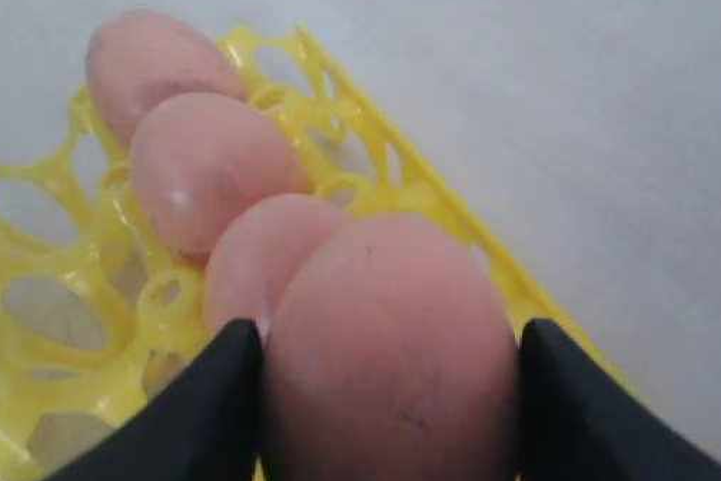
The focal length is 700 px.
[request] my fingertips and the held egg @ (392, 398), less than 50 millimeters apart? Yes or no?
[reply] yes
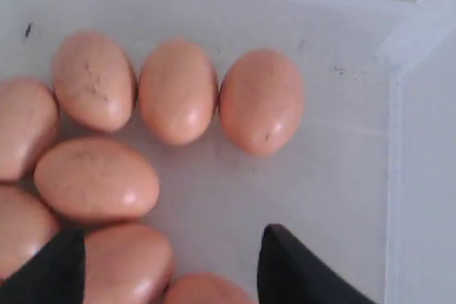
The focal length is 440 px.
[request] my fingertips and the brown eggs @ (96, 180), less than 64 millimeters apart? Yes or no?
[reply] no
